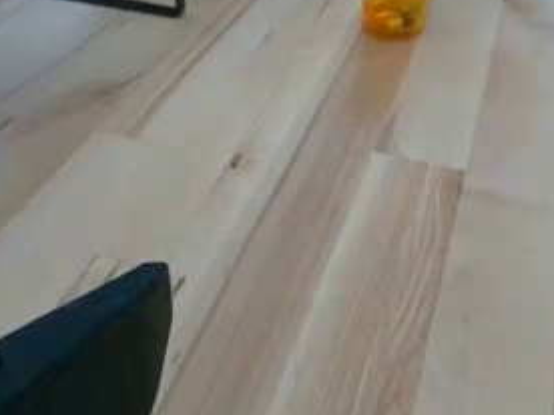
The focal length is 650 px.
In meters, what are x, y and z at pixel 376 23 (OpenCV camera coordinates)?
(0.060, -0.111, 0.383)

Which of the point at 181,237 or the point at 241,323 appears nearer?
the point at 241,323

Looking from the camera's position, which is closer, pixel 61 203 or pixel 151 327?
pixel 151 327

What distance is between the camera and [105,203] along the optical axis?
0.928 ft

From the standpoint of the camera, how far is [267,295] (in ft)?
0.80

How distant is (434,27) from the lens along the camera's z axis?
0.40 m

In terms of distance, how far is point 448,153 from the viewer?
30.4 centimetres

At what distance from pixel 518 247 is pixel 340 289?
7.7cm

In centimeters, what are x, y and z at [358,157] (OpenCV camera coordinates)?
(3.9, -2.4, 30.4)

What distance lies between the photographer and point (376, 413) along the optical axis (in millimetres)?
209

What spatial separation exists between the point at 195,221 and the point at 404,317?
0.10 m

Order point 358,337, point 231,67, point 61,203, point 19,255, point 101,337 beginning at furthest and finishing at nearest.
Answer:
1. point 231,67
2. point 61,203
3. point 19,255
4. point 358,337
5. point 101,337

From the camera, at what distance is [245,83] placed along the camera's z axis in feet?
1.15

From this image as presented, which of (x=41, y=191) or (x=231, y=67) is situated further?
(x=231, y=67)

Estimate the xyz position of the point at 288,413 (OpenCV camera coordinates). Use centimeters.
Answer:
(0.4, 6.6, 21.0)

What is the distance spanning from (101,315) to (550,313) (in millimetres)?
196

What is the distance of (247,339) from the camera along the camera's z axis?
231 millimetres

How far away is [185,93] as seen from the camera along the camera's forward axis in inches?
13.53

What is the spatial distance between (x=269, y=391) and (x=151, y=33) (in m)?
0.25

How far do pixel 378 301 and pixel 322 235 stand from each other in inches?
1.55

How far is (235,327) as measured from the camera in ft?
0.77

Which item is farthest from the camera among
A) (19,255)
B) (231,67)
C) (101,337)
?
(231,67)

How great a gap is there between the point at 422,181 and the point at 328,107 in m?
0.07
